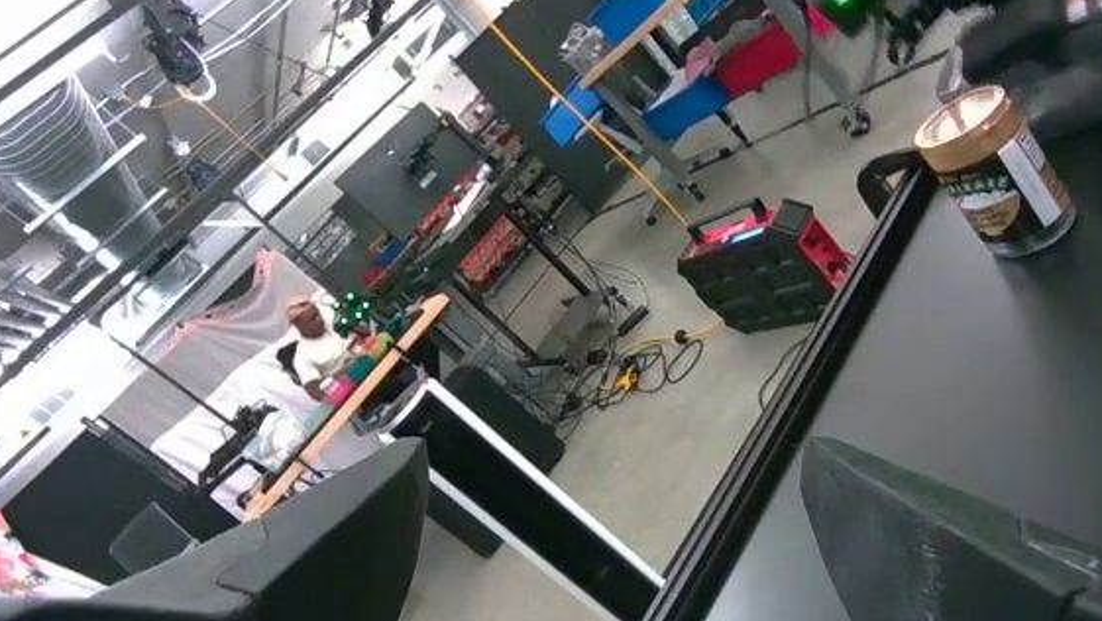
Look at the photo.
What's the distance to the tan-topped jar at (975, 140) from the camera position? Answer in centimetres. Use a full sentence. The tan-topped jar at (975, 140) lies at roughly 41.2 cm from the camera.
